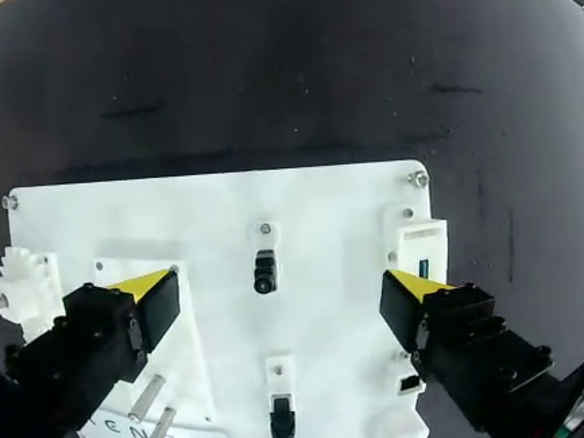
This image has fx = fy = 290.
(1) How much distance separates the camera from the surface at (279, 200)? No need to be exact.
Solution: 0.15 metres
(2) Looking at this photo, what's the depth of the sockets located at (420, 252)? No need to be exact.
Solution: 0.13 metres
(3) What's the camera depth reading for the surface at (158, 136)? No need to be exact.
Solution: 0.15 metres
